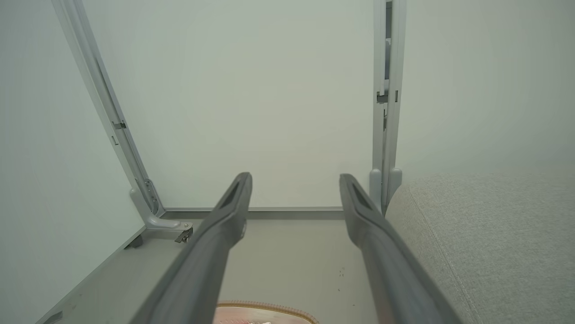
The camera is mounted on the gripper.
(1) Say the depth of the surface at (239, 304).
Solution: about 469 millimetres
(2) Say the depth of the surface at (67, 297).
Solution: about 621 millimetres
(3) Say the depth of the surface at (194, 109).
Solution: about 808 millimetres
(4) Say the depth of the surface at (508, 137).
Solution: about 650 millimetres
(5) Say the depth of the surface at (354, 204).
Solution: about 90 millimetres
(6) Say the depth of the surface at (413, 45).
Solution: about 610 millimetres
